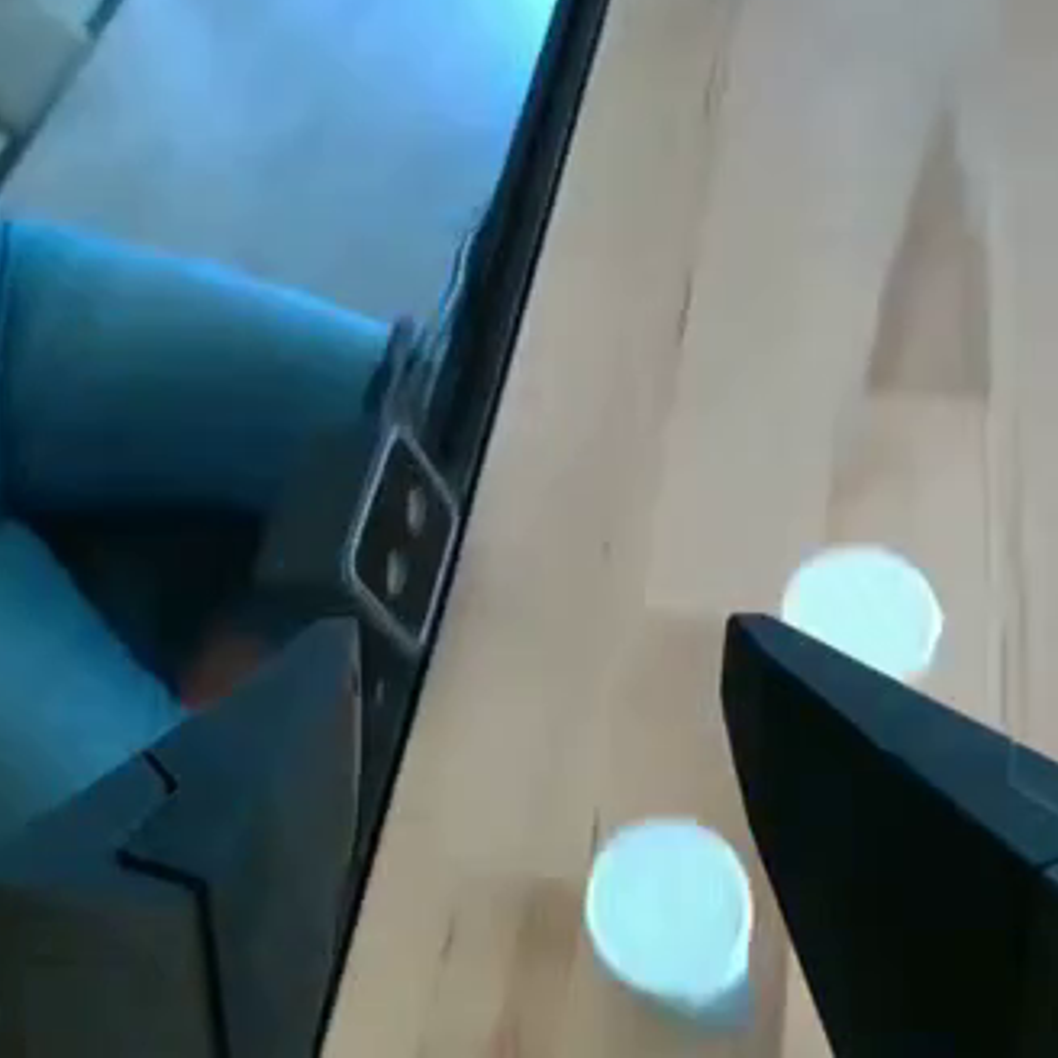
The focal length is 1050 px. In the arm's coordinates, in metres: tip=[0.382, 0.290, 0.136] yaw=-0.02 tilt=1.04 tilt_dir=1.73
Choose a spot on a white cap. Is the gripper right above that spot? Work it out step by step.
White cap: at (672, 895)
Where the gripper would land: (666, 872)
Error right in the image ≈ 0.000 m
Error up in the image ≈ -0.003 m
Image right, in the arm's axes = (cos(yaw), sin(yaw)) = (cos(-0.02), sin(-0.02)) = (1.000, -0.020)
Image up, in the arm's axes = (-sin(yaw), cos(yaw)) = (0.020, 1.000)
Move = error right × image right + error up × image up = 0.000 × (1.000, -0.020) + (-0.003) × (0.020, 1.000) = (0.000, -0.003) m
New position = tip + move = (0.382, 0.290) + (0.000, -0.003) = (0.382, 0.287) m
Length of the move = √(0.000² + (-0.003)²) = 0.003 m
Lined up (within 0.02 m)? 0.003 < 0.02, so yes
